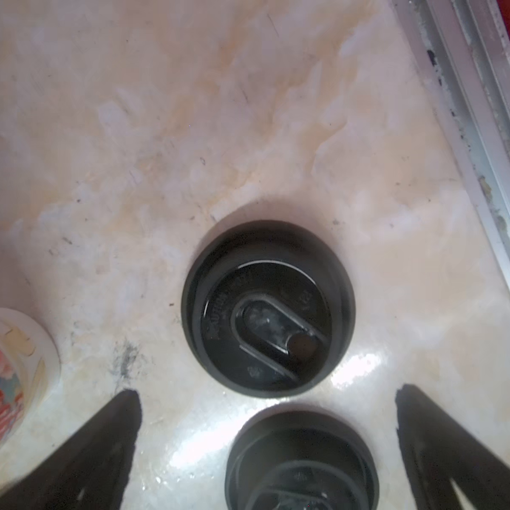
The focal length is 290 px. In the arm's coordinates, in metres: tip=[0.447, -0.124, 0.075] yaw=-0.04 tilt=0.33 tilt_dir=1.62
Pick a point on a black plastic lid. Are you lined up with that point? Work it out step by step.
Black plastic lid: at (268, 303)
Where the gripper would land: (269, 347)
Gap right in the picture: about 0.000 m
Gap up in the picture: about 0.021 m
Picture right, in the arm's axes = (cos(yaw), sin(yaw)) = (cos(-0.04), sin(-0.04)) = (0.999, -0.040)
Picture up, in the arm's axes = (-sin(yaw), cos(yaw)) = (0.040, 0.999)
Move = gap right * picture right + gap up * picture up = 0.000 * (0.999, -0.040) + 0.021 * (0.040, 0.999) = (0.001, 0.021) m
Goal = tip + move = (0.447, -0.124) + (0.001, 0.021) = (0.448, -0.103) m
Length of the move = sqrt(0.001^2 + 0.021^2) = 0.021 m
Lined up (within 0.02 m)? 0.021 >= 0.02, so no
